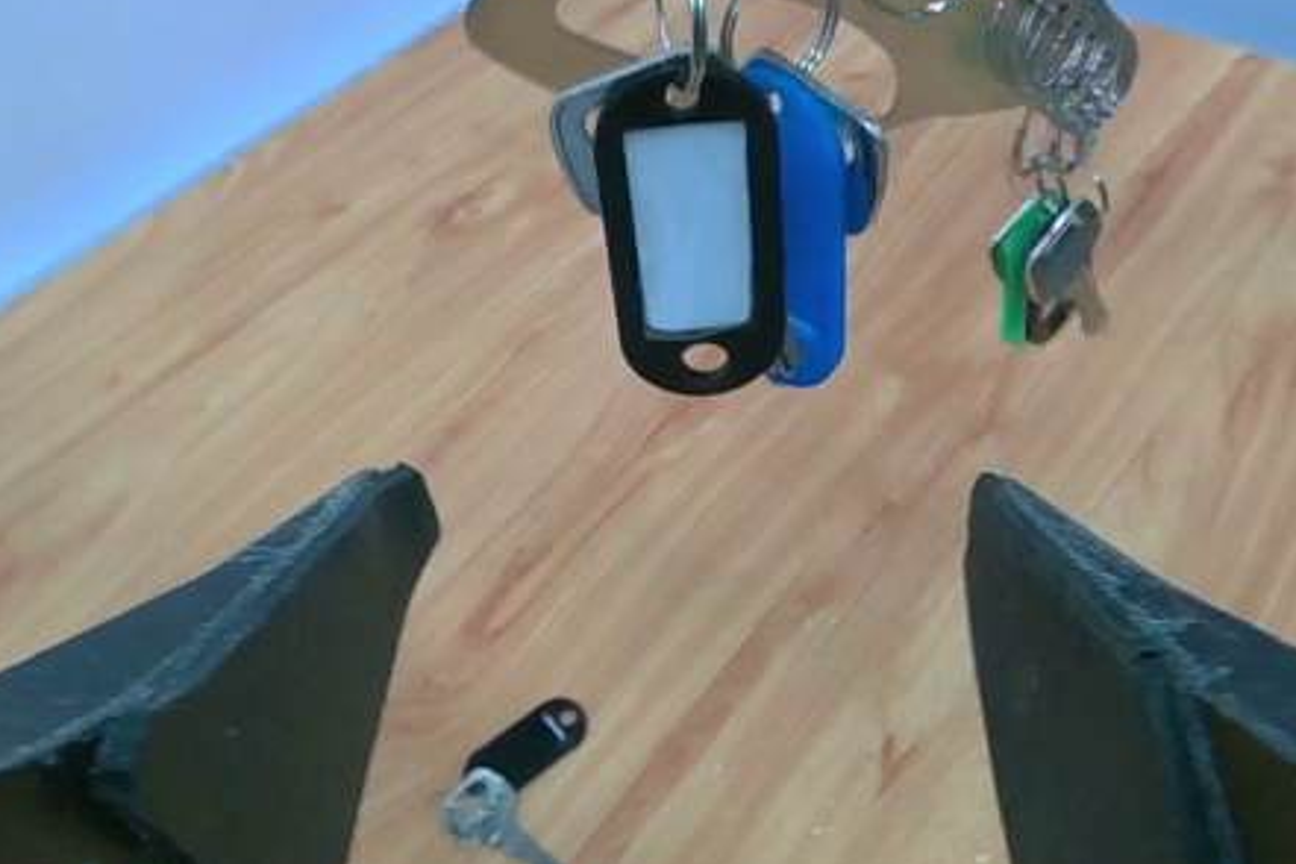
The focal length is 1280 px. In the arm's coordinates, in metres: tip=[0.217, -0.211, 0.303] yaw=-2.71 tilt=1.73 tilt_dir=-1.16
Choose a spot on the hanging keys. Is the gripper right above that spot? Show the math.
Hanging keys: at (692, 224)
Where the gripper would land: below the image
Gap right in the image: about 0.004 m
Gap up in the image: about 0.025 m
Image right, in the arm's axes = (cos(yaw), sin(yaw)) = (cos(-2.71), sin(-2.71)) = (-0.908, -0.418)
Image up, in the arm's axes = (-sin(yaw), cos(yaw)) = (0.418, -0.908)
Move = gap right * image right + gap up * image up = 0.004 * (-0.908, -0.418) + 0.025 * (0.418, -0.908) = (0.007, -0.024) m
Goal = tip + move = (0.217, -0.211) + (0.007, -0.024) = (0.224, -0.235) m
Distance to move = sqrt(0.007^2 + (-0.024)^2) = 0.025 m
Lined up (within 0.02 m)? 0.025 >= 0.02, so no
